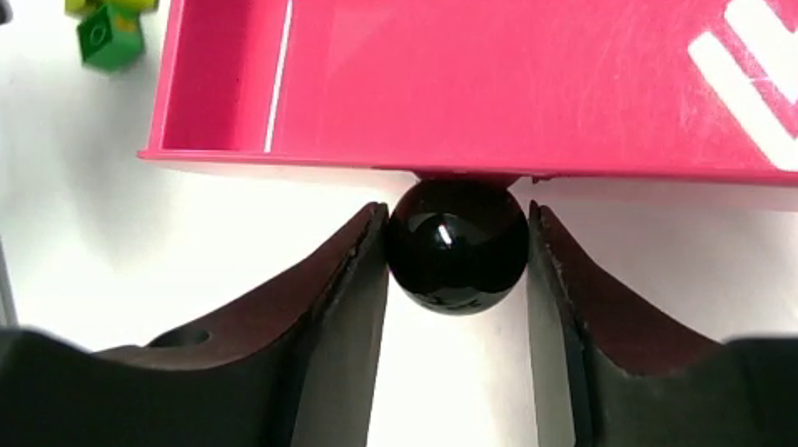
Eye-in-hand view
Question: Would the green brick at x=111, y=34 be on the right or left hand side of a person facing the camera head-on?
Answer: right

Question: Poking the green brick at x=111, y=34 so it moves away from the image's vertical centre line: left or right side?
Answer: right

